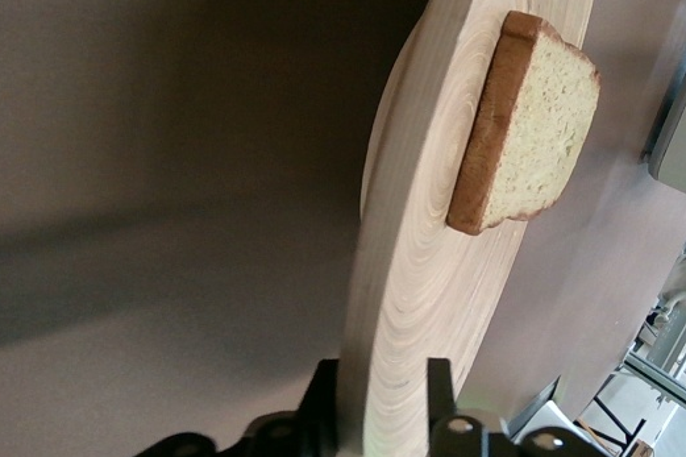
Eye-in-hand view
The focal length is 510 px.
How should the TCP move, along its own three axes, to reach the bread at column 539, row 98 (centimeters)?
right 5.4 cm, up 9.6 cm, forward 3.2 cm

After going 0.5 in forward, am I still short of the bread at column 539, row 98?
yes

